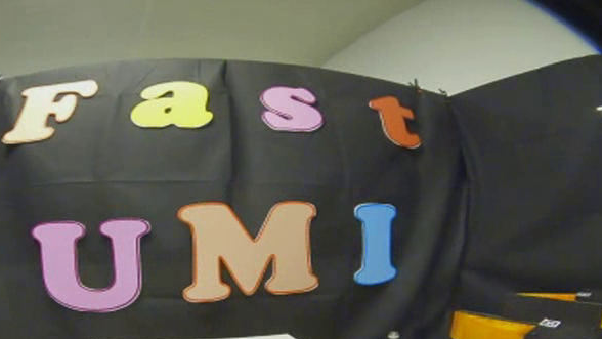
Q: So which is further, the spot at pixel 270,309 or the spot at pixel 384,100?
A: the spot at pixel 384,100
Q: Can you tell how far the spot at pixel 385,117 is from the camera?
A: 1041 mm
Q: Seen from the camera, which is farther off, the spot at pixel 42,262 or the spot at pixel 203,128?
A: the spot at pixel 203,128
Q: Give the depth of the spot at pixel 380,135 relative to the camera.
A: 1006 mm
